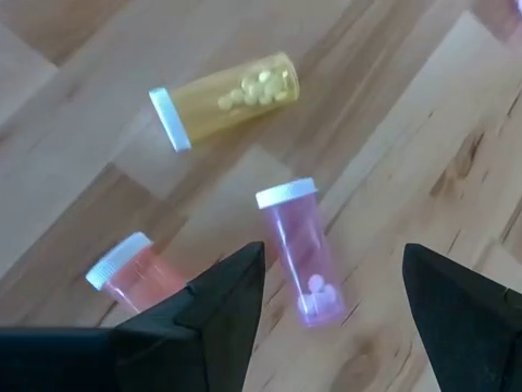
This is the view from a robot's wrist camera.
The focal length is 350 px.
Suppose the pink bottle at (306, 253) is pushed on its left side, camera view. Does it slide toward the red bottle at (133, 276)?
no
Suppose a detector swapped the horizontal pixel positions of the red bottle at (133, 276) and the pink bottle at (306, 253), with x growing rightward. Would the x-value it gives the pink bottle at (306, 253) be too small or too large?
too small
